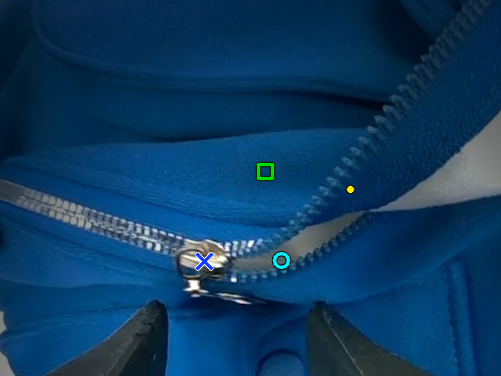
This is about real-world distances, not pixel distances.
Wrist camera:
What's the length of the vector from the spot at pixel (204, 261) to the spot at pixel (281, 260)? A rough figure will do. 0.02 meters.
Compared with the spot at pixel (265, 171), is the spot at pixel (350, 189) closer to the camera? Yes.
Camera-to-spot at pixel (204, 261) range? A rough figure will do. 0.14 meters.
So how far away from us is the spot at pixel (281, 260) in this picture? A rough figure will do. 0.14 meters.
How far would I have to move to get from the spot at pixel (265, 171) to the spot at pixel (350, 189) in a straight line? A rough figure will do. 0.03 meters.
